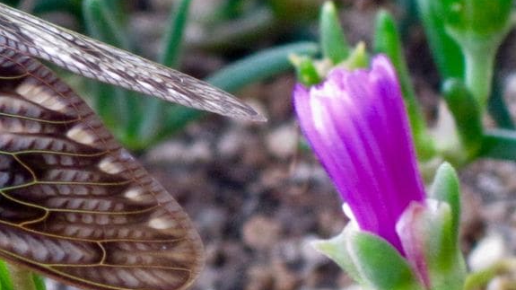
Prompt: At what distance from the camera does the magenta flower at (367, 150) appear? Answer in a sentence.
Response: It's roughly 152 millimeters from the lens.

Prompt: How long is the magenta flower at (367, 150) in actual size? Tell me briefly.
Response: 17 millimeters end to end.

